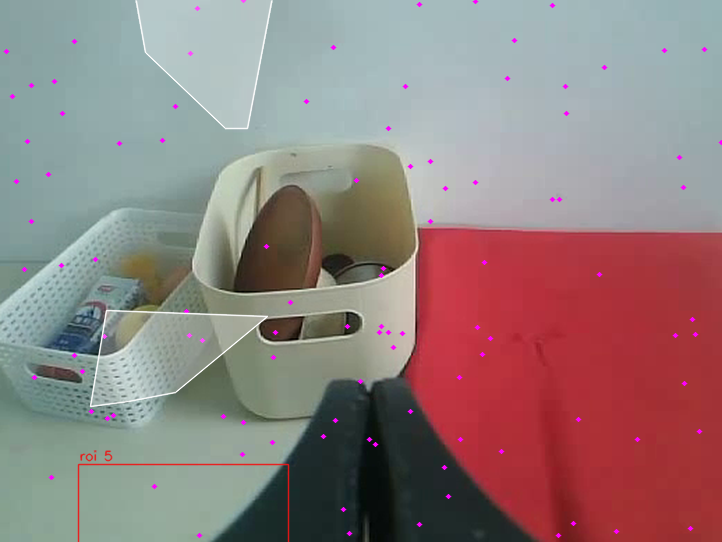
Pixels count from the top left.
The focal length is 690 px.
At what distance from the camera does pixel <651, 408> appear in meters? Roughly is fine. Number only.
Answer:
0.55
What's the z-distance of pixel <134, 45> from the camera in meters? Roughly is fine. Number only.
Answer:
0.65
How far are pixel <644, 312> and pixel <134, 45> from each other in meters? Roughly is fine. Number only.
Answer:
0.54
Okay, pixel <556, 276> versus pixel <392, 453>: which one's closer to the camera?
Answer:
pixel <392, 453>
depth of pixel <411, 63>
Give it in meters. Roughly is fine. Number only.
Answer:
0.63
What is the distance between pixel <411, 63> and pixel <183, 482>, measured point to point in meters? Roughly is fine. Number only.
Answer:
0.41
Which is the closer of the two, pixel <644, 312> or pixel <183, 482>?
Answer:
pixel <183, 482>
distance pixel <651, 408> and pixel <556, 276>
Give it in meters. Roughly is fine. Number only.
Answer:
0.17
